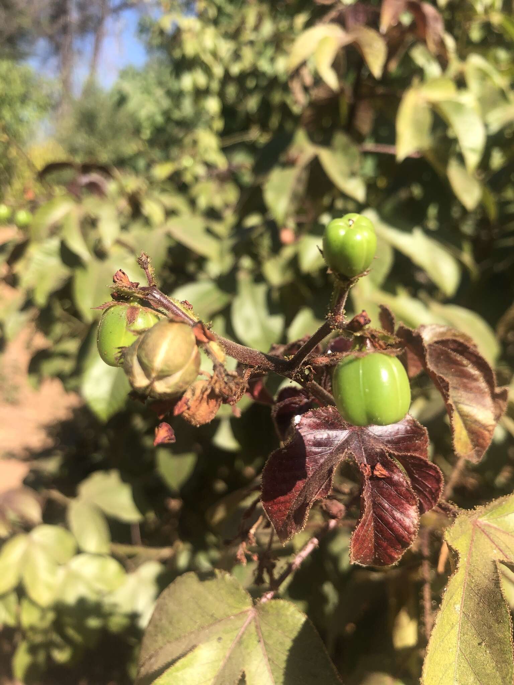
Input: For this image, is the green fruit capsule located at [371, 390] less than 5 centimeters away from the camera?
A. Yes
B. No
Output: B.
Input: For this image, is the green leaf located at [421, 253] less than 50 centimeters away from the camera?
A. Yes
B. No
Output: A.
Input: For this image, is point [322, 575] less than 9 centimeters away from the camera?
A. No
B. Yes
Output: A.
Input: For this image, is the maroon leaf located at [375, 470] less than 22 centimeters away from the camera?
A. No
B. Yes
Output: B.
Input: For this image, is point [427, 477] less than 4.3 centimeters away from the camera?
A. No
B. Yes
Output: A.
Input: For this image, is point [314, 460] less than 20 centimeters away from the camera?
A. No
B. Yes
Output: B.
